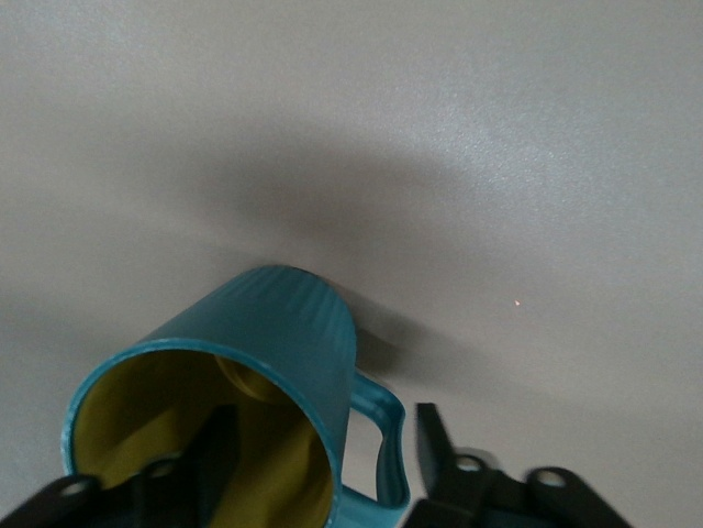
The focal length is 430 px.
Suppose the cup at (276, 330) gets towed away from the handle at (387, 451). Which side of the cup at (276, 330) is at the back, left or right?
right
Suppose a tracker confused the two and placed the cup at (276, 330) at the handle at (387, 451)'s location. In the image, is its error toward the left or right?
right
